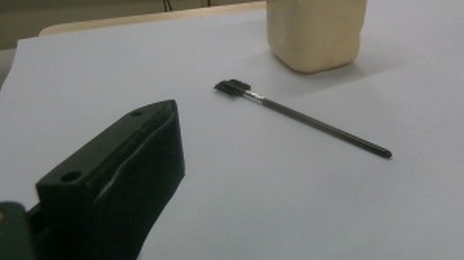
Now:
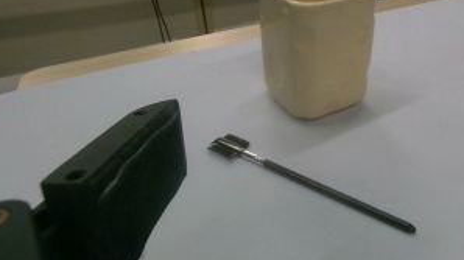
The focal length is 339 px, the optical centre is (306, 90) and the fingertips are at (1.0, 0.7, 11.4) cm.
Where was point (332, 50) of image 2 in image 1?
[329, 7]
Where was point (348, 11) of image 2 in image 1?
out of view
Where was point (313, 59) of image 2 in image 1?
[312, 14]
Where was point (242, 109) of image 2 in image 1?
[244, 63]
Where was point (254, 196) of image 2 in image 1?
[254, 125]
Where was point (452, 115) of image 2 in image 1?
[435, 79]
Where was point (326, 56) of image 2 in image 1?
[323, 12]
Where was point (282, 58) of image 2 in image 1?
[284, 14]
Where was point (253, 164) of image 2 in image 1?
[253, 102]
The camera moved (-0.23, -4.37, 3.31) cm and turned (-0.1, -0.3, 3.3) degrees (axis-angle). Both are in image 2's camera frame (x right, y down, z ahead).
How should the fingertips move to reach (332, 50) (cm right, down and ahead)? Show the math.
Same point in image 1: (329, 7)
Lens distortion: small
Without the rotation = (329, 7) rotated by (0.1, 0.3, -3.3) degrees = (326, 5)
Parallax in y = 5 − 50 = -45 px
Pixels from centre = 5 − 90 = -85 px
Depth = (focal length × move down − pixels from centre × move ahead) ÷ parallax = (339 × (-4.37) − (-85) × 3.31) ÷ (-45) = (-1481.43 − (-281.35)) ÷ (-45) = -1200.08 ÷ (-45) = 26.7 cm
Right of the camera = (x − centre x) × depth ÷ focal length = (332 − 306) × 26.7 ÷ 339 = 2.0 cm
Down from the camera = (y − centre y) × depth ÷ focal length = (50 − 90) × 26.7 ÷ 339 = -3.2 cm
From the fingertips = (right, down, depth) − fingertips = (2.0, -3.2, 26.7) − (1.0, 0.7, 11.4) = (1.0, -3.9, 15.3) cm
Between the fingers? no
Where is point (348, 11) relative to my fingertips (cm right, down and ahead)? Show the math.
Same point in image 1: out of view, so can't triangulate
Depth by eye ≈ 25.8 cm
Right of the camera = (x − centre x) × depth ÷ focal length = (348 − 306) × 25.8 ÷ 339 = 3.2 cm
Down from the camera = (y − centre y) × depth ÷ focal length = (11 − 90) × 25.8 ÷ 339 = -6.0 cm
From the fingertips = (right, down, depth) − fingertips = (3.2, -6.0, 25.8) − (1.0, 0.7, 11.4) = (2.2, -6.7, 14.4) cm
Between the fingers? no
